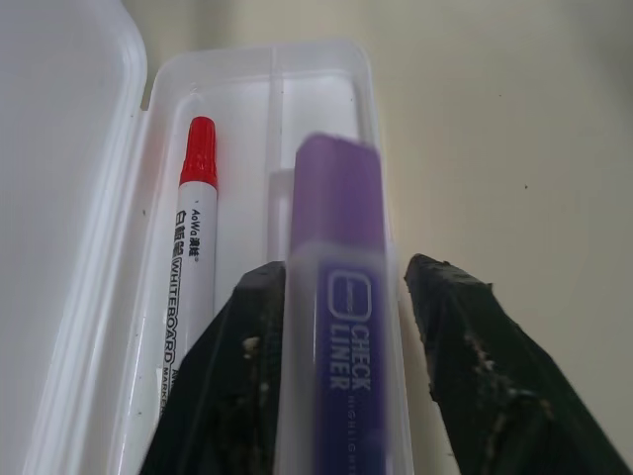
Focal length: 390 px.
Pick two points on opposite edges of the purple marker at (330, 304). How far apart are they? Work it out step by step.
True span: about 2.4 cm
Opposite edges: (287, 304), (386, 304)
Span in pixels = 386 - 287 = 99 px
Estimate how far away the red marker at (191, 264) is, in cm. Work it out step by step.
True span: about 1.4 cm
Opposite edges: (171, 263), (214, 266)
Span in pixels = sqrt((214 - 171)^2 + (266 - 263)^2) = 43 px
Distance = focal length * true span / span in pixels = 390 * 1.4 / 43 = 12.7 cm
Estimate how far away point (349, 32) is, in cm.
17.8
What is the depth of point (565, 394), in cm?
6.1
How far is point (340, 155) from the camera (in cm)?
10.9
